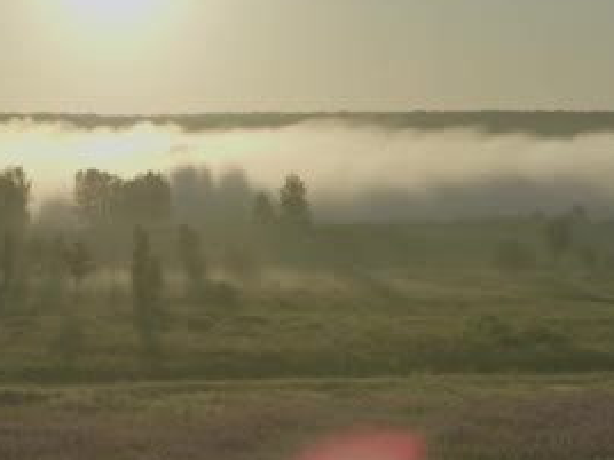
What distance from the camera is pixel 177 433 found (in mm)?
29346

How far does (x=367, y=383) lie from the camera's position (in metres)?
52.8

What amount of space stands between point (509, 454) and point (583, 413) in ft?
26.1

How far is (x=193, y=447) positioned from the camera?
2653 centimetres

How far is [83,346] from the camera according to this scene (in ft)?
236

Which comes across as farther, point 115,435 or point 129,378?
point 129,378

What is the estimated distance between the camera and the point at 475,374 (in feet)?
201

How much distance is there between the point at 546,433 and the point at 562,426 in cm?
203

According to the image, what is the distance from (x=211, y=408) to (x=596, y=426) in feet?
40.6

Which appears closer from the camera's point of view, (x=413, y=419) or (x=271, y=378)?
(x=413, y=419)

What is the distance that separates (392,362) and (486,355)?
5.41 m

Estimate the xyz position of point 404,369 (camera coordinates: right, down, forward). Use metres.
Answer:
(5.03, 7.26, 65.46)

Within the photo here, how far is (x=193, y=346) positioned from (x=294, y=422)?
128 feet

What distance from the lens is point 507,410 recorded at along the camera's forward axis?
34.8 m

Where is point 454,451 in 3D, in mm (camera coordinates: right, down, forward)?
(3074, 4641, 26375)

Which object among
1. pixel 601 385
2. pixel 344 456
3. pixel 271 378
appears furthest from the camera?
pixel 271 378

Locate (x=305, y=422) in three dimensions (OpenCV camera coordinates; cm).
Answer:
(-4, 497, 3244)

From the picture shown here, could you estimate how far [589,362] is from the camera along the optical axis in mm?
66209

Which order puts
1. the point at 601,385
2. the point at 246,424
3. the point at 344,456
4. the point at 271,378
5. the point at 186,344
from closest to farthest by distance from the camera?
the point at 344,456 < the point at 246,424 < the point at 601,385 < the point at 271,378 < the point at 186,344

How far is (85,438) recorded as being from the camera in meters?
27.7

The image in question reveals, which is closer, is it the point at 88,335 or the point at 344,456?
the point at 344,456

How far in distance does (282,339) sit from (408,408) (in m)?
37.5

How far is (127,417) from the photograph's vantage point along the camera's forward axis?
3382 cm
